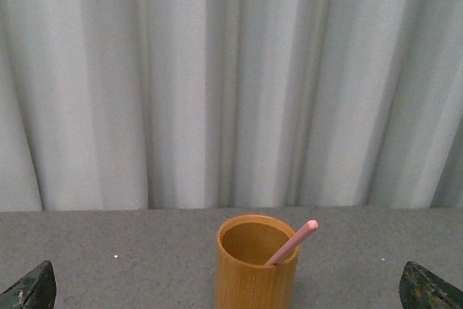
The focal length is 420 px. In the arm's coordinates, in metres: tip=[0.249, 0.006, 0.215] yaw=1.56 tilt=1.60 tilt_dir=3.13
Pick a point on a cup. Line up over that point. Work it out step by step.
Cup: at (253, 291)
Spot straight below the gripper: below the picture
Offset right in the picture ≈ 0.050 m
Offset up in the picture ≈ 0.224 m
Picture right, in the arm's axes = (cos(yaw), sin(yaw)) = (cos(1.56), sin(1.56)) = (0.011, 1.000)
Picture up, in the arm's axes = (-sin(yaw), cos(yaw)) = (-1.000, 0.011)
Move = offset right × picture right + offset up × picture up = 0.050 × (0.011, 1.000) + 0.224 × (-1.000, 0.011) = (-0.223, 0.052) m
New position = tip + move = (0.249, 0.006) + (-0.223, 0.052) = (0.026, 0.058) m
Length of the move = √((-0.223)² + 0.052²) = 0.229 m
Lined up before the move (within 0.02 m)? 0.229 ≥ 0.02, so no
